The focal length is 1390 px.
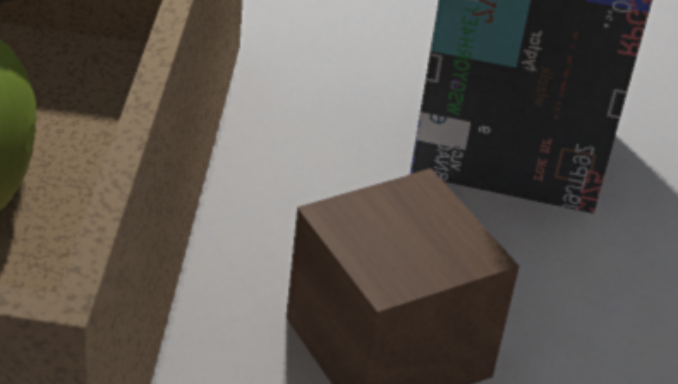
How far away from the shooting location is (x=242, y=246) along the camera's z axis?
0.542m

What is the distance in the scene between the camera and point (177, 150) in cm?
46.8

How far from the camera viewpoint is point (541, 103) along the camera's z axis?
549 mm

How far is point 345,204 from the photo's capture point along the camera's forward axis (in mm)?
484

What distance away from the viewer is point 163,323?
49.7 centimetres

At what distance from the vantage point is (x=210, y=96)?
1.795 feet

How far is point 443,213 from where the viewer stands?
48.6 cm

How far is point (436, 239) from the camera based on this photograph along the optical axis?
0.475 meters
